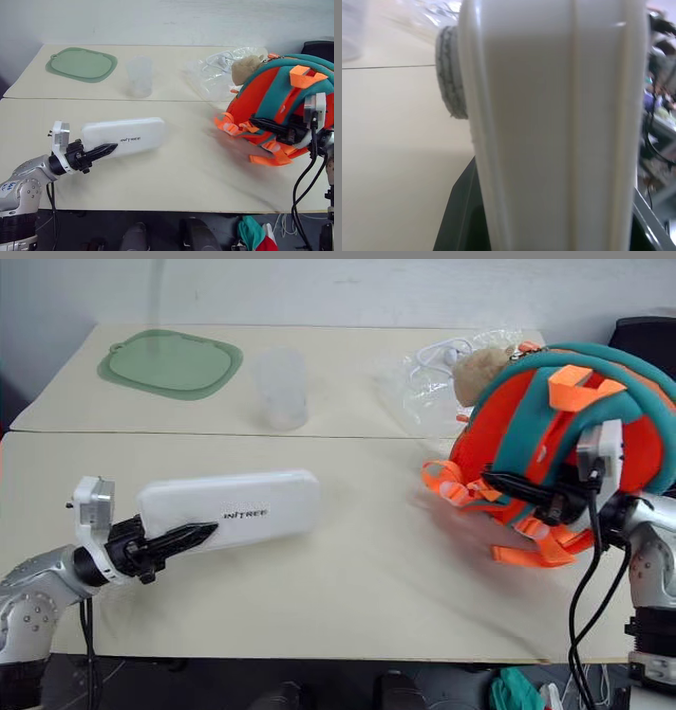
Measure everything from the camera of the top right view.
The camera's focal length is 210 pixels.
> I want to know how far the spot at pixel (534, 34) is from the camera. Give it in cm.
5.2
> Can you tell how far the spot at pixel (457, 204) is from the camera, in cm?
6.3
> Say whether the spot at pixel (526, 21) is located less than 2.5 centimetres from the camera that shot this. Reply YES or NO.
NO.
> Estimate the real-world distance between the spot at pixel (526, 21) and the spot at pixel (534, 34). Give it in cm.
0.4
